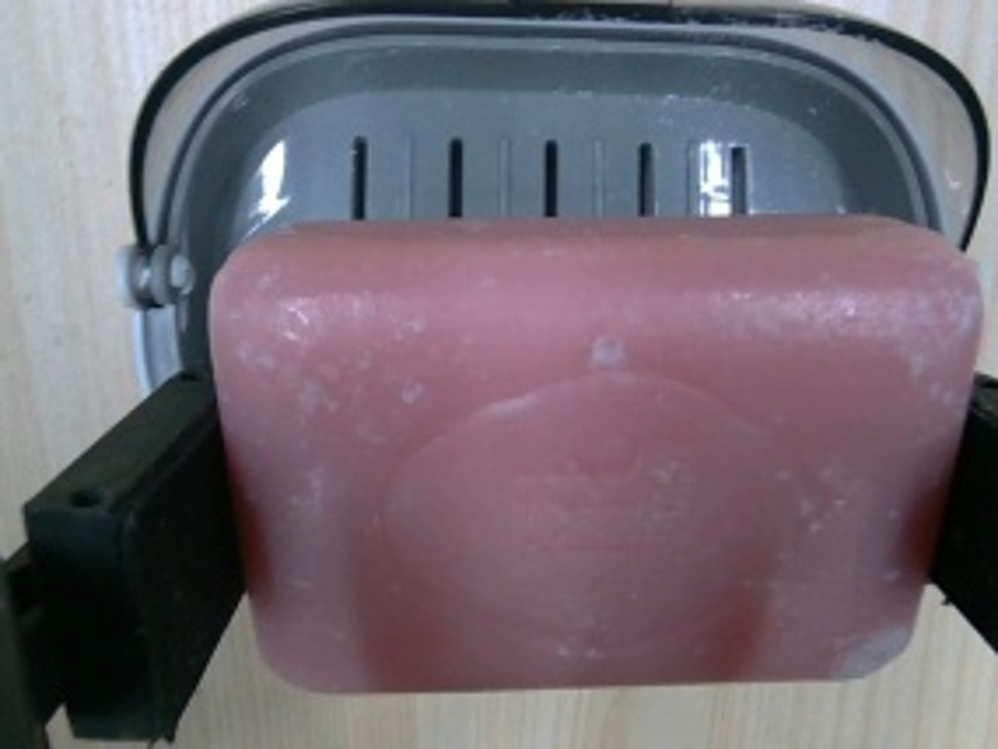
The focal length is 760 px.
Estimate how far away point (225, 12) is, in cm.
14.9
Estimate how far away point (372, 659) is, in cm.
8.5
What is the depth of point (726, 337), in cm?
7.2
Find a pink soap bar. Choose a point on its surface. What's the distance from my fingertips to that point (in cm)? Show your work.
Where the fingertips would meet: at (570, 390), depth ~ 11.2 cm
Pink soap bar: at (590, 428), depth ~ 7.5 cm
Ahead = object depth - fingertip depth = 7.5 - 11.2 = -3.7 cm
Right of the fingertips ~ -0.1 cm
Down from the fingertips ~ 0.2 cm
Total distance = sqrt(ahead**2 + right**2 + down**2) = sqrt((-3.7)**2 + (-0.1)**2 + 0.2**2) = 3.7 cm
